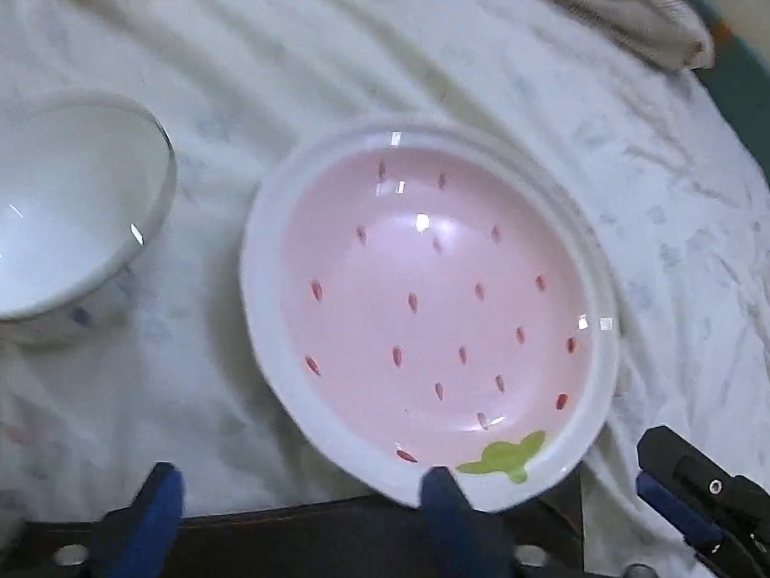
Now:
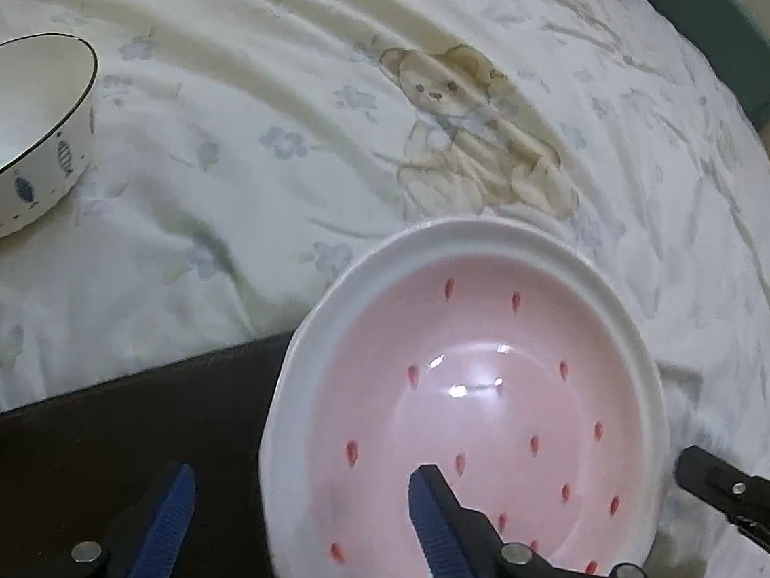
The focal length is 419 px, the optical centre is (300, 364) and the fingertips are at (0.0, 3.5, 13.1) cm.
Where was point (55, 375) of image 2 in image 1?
[98, 503]
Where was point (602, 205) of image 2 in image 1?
[651, 377]
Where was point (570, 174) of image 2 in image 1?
[630, 348]
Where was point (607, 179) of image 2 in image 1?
[661, 345]
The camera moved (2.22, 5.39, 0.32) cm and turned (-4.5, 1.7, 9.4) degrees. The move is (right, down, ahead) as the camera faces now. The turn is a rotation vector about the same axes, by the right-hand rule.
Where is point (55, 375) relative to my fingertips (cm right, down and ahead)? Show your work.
Same point in image 1: (98, 503)
Lens distortion: too large to triangulate
Estimated depth ≈ 15.1 cm
Right of the camera ≈ -10.0 cm
Down from the camera ≈ 0.4 cm
From the fingertips = (right, down, depth) − fingertips = (-10.0, 0.4, 15.1) − (0.0, 3.5, 13.1) = (-10.0, -3.1, 2.0) cm
Would the fingertips close on that exact spot? no
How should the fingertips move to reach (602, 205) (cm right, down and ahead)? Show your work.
Same point in image 1: (651, 377)
Lens distortion: too large to triangulate
Estimated depth ≈ 18.9 cm
Right of the camera ≈ 18.1 cm
Down from the camera ≈ -9.5 cm
From the fingertips = (right, down, depth) − fingertips = (18.1, -9.5, 18.9) − (0.0, 3.5, 13.1) = (18.1, -13.0, 5.8) cm
Would the fingertips close on that exact spot? no
